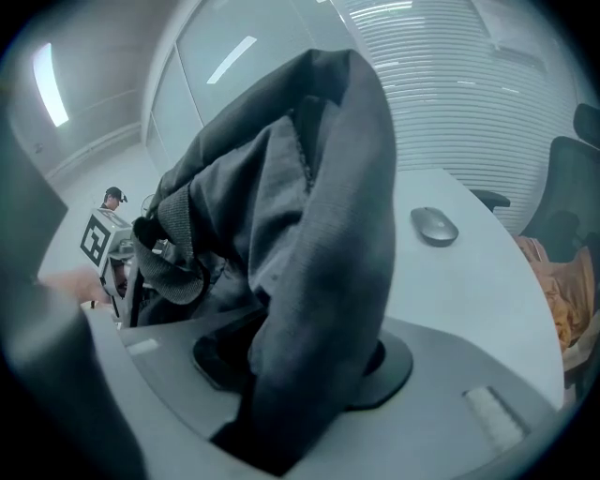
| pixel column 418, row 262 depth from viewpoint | 0.16 meters |
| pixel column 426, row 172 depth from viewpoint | 0.40 meters |
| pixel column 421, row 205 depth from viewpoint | 0.25 meters |
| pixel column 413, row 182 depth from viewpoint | 0.36 meters |
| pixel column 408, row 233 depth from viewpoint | 0.21 meters |
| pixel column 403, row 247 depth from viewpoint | 0.19 meters |
